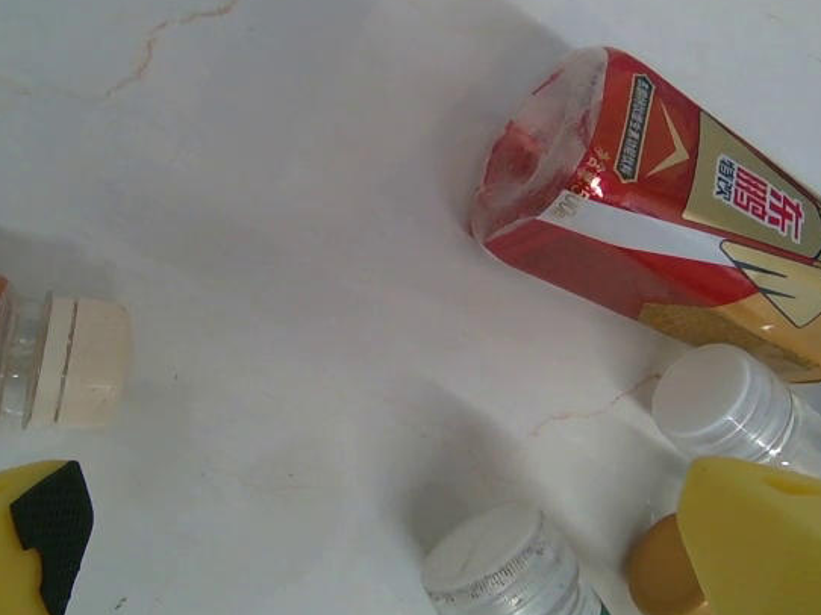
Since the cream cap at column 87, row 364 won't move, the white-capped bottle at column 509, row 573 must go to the left in the image to meet it.
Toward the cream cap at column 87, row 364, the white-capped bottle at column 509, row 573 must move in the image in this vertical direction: up.
